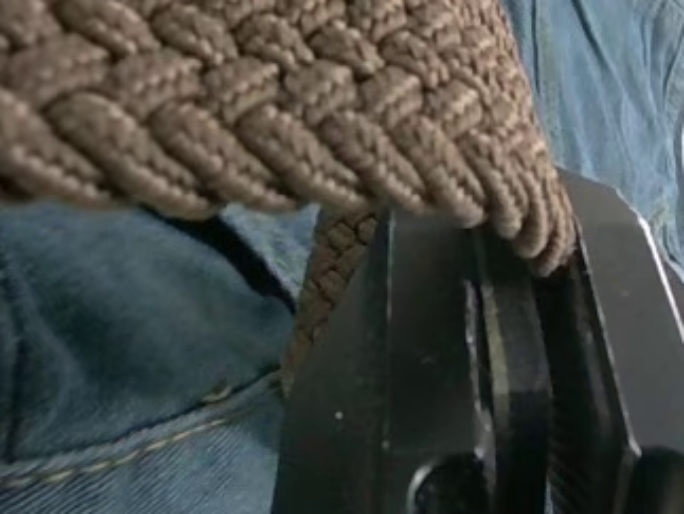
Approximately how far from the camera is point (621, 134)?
0.354 meters

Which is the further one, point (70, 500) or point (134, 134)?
point (70, 500)

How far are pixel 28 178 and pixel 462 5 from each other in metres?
0.036

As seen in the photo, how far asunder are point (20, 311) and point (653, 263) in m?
0.099

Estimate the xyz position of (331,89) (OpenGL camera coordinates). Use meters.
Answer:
(-0.001, 0.012, -0.061)

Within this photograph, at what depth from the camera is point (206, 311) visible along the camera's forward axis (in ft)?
0.527

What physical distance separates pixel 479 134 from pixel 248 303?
0.111 meters

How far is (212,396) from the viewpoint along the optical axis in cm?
16.0

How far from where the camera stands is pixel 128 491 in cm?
14.8

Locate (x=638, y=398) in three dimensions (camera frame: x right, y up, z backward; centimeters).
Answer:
(2.1, -1.0, -5.9)

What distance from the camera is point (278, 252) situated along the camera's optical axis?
0.578ft

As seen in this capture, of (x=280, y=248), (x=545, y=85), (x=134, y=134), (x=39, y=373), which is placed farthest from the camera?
(x=545, y=85)

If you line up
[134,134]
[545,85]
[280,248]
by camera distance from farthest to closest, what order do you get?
[545,85], [280,248], [134,134]

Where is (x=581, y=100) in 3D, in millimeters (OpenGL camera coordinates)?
(97, 64, -329)

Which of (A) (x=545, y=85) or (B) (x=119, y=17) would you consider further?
(A) (x=545, y=85)

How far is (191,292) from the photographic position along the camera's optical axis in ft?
0.519

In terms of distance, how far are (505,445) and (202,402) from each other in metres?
0.103

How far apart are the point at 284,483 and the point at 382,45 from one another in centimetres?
3.3

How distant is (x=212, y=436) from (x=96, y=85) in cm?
11.2

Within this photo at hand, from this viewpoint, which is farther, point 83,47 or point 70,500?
point 70,500

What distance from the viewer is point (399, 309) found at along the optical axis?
6.7 cm

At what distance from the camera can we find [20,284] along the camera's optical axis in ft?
0.439

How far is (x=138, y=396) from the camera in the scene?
149 millimetres
